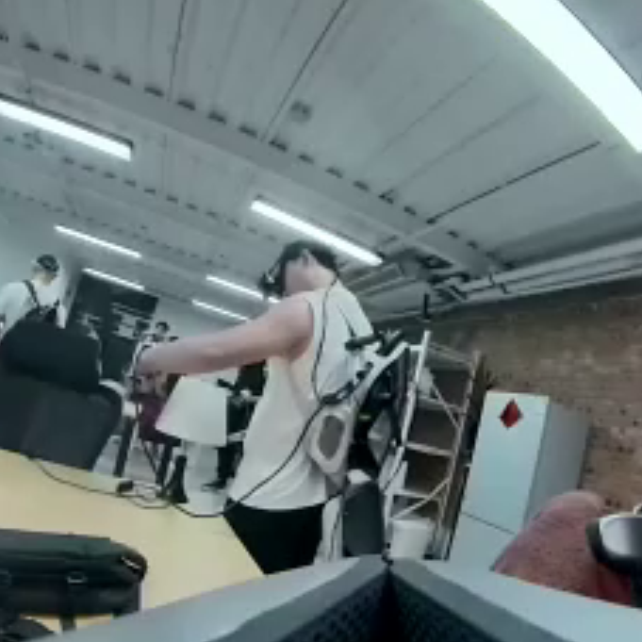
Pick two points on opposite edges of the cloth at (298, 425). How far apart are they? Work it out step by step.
Actual span ≈ 68.6 cm
Edge pixels: (274, 508), (341, 283)
Apparent span = √((341 - 274)² + (508 - 283)²) = 235 px
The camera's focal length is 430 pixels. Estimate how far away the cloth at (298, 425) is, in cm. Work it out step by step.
Depth = focal length · actual span / apparent span = 430 · 68.6 / 235 = 125.5 cm
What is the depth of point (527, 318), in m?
3.743
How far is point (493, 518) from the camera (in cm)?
261.9
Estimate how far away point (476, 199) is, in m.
3.172
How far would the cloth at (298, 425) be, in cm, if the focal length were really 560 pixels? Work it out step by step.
Depth = focal length · actual span / apparent span = 560 · 68.6 / 235 = 163.5 cm
